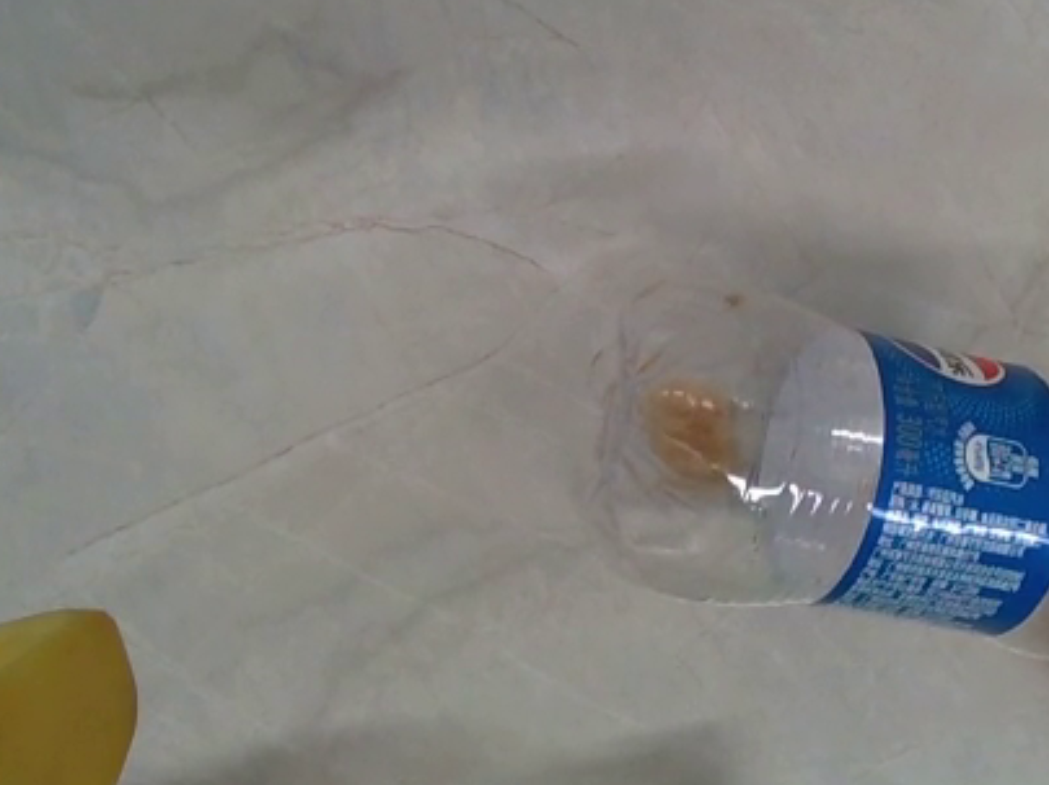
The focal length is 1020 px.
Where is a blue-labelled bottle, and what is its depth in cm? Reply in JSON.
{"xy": [791, 457], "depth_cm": 18.5}
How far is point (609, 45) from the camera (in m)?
0.245
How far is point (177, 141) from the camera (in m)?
0.225
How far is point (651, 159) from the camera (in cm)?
24.3
